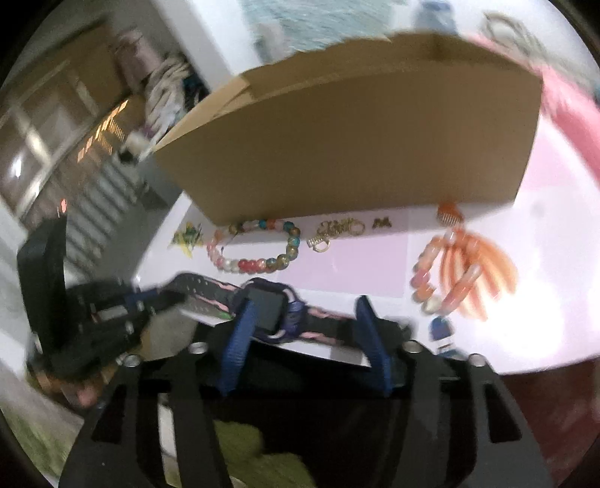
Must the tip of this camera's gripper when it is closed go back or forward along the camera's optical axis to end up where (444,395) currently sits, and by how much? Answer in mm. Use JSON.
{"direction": "back", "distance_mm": 73}

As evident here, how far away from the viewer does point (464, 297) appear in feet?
0.381

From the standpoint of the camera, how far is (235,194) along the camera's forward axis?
0.629 feet

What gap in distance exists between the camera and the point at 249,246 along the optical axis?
0.207m

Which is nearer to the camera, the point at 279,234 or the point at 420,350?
the point at 420,350

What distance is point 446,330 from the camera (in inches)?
4.35

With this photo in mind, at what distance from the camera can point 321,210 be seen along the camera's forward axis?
191 millimetres

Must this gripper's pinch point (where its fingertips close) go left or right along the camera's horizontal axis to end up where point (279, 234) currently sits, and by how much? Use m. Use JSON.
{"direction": "left", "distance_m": 0.025}

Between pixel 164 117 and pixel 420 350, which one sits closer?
pixel 420 350

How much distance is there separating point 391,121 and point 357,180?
53mm

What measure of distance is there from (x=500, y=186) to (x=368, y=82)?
124mm

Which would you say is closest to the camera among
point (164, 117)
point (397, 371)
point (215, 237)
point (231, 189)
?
point (397, 371)

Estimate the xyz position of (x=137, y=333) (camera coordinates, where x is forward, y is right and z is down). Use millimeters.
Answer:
(161, -158, 81)

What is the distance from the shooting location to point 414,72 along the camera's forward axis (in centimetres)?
7.8

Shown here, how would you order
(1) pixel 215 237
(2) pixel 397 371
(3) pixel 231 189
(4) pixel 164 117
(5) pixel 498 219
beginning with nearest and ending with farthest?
(2) pixel 397 371 < (5) pixel 498 219 < (3) pixel 231 189 < (1) pixel 215 237 < (4) pixel 164 117

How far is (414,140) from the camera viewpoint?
0.115m

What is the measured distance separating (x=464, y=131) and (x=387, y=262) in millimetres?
102

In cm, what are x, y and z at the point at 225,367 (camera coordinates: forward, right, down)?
(7.0, -2.9, 4.3)

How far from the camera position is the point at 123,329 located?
0.481ft

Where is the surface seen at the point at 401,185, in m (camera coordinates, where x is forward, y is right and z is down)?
(0.150, 0.067, -0.043)

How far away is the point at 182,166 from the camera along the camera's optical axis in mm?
168

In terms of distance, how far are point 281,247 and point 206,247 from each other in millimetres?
94

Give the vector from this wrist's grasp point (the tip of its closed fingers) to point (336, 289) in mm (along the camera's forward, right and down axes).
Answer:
(26, 20, -8)

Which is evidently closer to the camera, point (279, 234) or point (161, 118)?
point (279, 234)

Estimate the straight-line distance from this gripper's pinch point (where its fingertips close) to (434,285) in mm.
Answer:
81

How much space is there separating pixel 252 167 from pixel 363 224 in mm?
95

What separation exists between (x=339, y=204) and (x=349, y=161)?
0.147 feet
